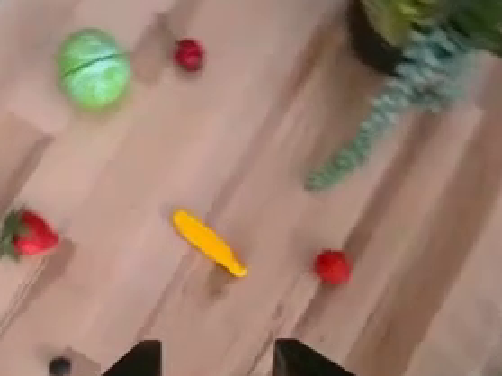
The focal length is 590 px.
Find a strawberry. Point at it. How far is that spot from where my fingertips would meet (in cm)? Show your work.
Where the fingertips would meet: at (226, 363), depth ≈ 10.9 cm
Strawberry: at (27, 238), depth ≈ 38.6 cm
Forward = object depth - fingertip depth = 38.6 - 10.9 = 27.7 cm
Right of the fingertips ≈ -10.5 cm
Down from the fingertips ≈ -3.5 cm
Distance = √(forward² + right² + down²) = √(27.7² + (-10.5)² + (-3.5)²) = 29.8 cm
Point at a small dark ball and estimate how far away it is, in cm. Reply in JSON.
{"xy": [60, 364], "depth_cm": 40.1}
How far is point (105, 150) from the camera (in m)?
0.425
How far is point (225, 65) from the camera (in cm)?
43.7
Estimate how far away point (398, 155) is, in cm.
44.2
